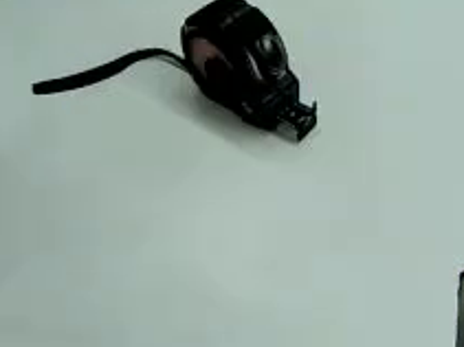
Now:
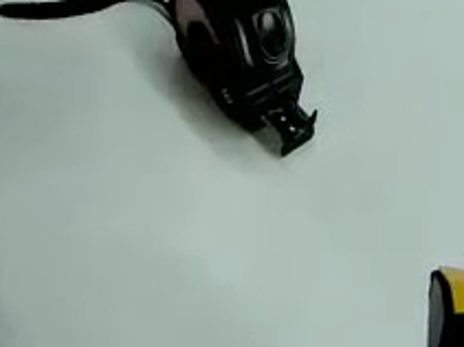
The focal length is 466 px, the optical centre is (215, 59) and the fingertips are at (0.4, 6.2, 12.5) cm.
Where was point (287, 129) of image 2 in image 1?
[297, 121]
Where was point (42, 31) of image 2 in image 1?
[75, 98]
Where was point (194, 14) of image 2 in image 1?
[210, 53]
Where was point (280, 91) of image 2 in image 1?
[285, 94]
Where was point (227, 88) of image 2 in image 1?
[246, 102]
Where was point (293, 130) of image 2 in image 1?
[302, 120]
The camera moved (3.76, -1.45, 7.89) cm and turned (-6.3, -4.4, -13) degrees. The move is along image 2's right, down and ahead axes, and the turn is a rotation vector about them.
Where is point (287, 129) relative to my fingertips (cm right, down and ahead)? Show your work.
Match in image 1: (297, 121)
Lens distortion: small
Without the rotation = (297, 121) rotated by (6.3, 4.4, 13) degrees = (323, 91)
Parallax in y = 91 - 129 = -38 px
Pixels from centre = 91 - 59 = 32 px
Depth = (focal length · move down - pixels from centre · move ahead) / parallax = (466 · (-1.45) - 32 · 7.89) / (-38) = (-675.7 - 252.48) / (-38) = -928.18 / (-38) = 24.4 cm
Right of the camera = (x - centre x) · depth / focal length = (287 - 215) · 24.4 / 466 = 3.8 cm
Down from the camera = (y - centre y) · depth / focal length = (129 - 59) · 24.4 / 466 = 3.7 cm
From the fingertips = (right, down, depth) - fingertips = (3.8, 3.7, 24.4) - (0.4, 6.2, 12.5) = (3.4, -2.5, 11.9) cm
Between the fingers? no
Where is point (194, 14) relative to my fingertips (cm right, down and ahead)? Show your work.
Match in image 1: (210, 53)
Lens distortion: small
Without the rotation = (210, 53) rotated by (6.3, 4.4, 13) degrees = (253, 5)
Parallax in x = 253 - 194 = 59 px
Pixels from centre = 253 - 215 = 38 px
Depth = (focal length · move right - pixels from centre · move ahead) / parallax = (466 · 3.76 - 38 · 7.89) / 59 = (1752.16 - 299.82) / 59 = 1452.34 / 59 = 24.6 cm
Right of the camera = (x - centre x) · depth / focal length = (194 - 215) · 24.6 / 466 = -1.1 cm
Down from the camera = (y - centre y) · depth / focal length = (14 - 59) · 24.6 / 466 = -2.4 cm
From the fingertips = (right, down, depth) - fingertips = (-1.1, -2.4, 24.6) - (0.4, 6.2, 12.5) = (-1.5, -8.6, 12.1) cm
Between the fingers? no
